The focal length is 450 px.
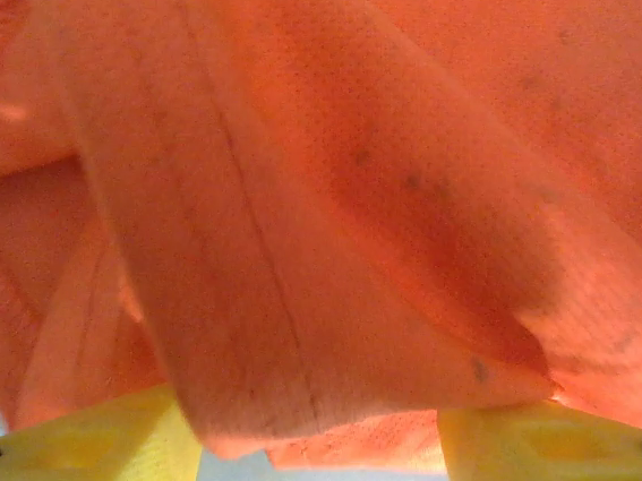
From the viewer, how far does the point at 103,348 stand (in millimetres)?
88

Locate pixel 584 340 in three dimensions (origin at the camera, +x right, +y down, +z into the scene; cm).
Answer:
(4.9, 1.8, 8.2)

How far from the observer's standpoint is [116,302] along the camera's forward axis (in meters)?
0.089

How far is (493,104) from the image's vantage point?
98mm

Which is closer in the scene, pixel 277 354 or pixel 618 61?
pixel 277 354

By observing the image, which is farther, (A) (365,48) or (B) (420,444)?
(B) (420,444)

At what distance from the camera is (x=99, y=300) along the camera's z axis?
8.9 centimetres

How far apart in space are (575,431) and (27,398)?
0.103 metres

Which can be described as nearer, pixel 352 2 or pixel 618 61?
pixel 352 2

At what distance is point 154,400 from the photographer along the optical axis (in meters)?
0.080

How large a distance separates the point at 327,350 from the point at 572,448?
0.041m

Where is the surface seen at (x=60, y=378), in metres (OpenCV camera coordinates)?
(-0.053, 0.028, 0.089)

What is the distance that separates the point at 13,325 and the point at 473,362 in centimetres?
9.3

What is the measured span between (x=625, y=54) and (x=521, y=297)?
67 mm

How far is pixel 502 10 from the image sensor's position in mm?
101

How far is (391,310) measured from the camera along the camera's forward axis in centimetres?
7.9

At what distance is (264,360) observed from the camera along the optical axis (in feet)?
0.243

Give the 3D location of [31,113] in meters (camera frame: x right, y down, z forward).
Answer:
(-0.056, -0.025, 0.085)

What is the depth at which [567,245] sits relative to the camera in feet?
0.264

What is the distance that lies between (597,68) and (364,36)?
0.194ft
